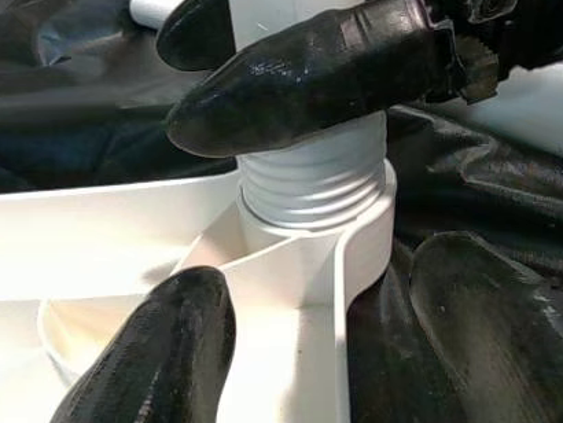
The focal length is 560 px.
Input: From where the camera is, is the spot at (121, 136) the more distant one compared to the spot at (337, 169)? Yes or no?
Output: yes
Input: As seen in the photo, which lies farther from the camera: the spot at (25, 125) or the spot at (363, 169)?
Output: the spot at (25, 125)
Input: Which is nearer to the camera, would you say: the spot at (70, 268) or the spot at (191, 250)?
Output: the spot at (191, 250)
